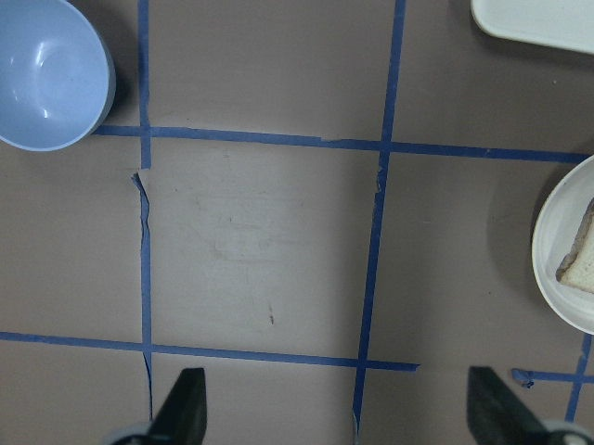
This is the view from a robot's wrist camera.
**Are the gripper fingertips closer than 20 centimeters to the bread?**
No.

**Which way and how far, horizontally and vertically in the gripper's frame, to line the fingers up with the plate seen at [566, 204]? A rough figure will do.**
Right: 25 centimeters / up: 5 centimeters.

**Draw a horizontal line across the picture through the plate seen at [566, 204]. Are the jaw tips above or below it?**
Below.

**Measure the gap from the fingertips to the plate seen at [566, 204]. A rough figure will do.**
38 centimeters.

